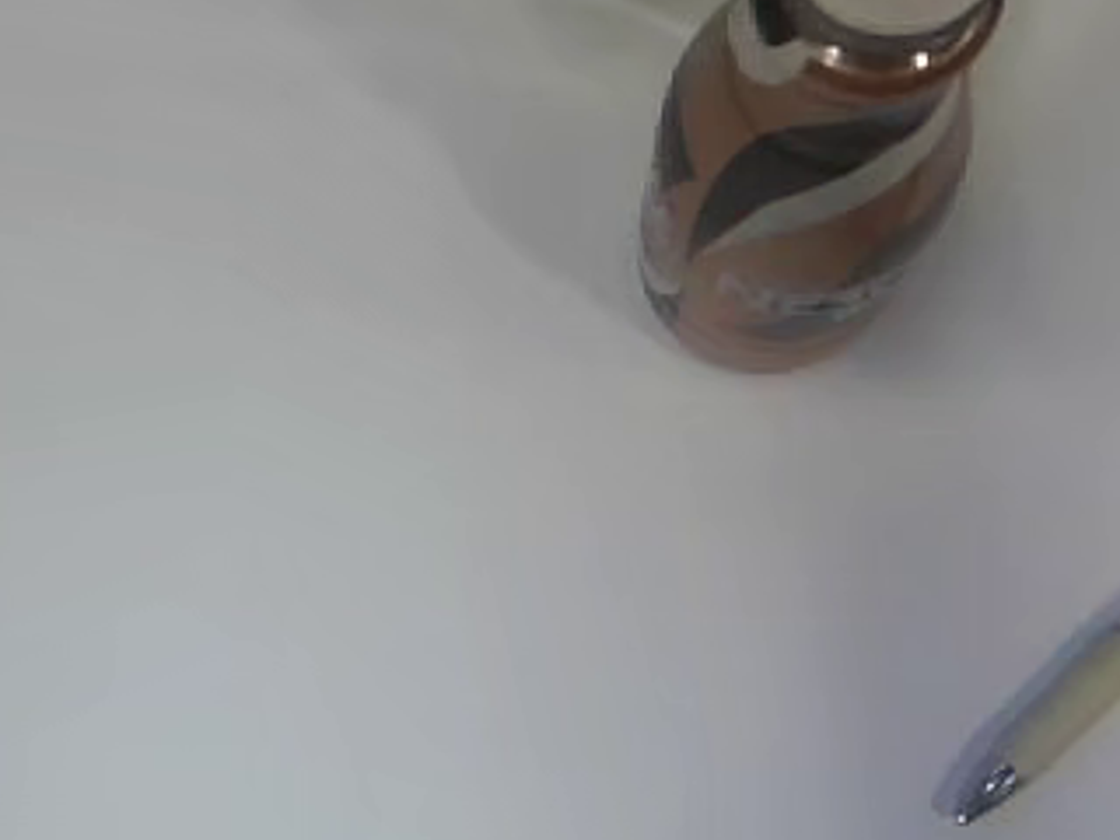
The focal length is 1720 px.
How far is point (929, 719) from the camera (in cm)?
38.1
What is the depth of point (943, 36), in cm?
24.7
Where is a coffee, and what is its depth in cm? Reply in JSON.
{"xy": [824, 117], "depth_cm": 26.8}
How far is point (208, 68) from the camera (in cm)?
40.0
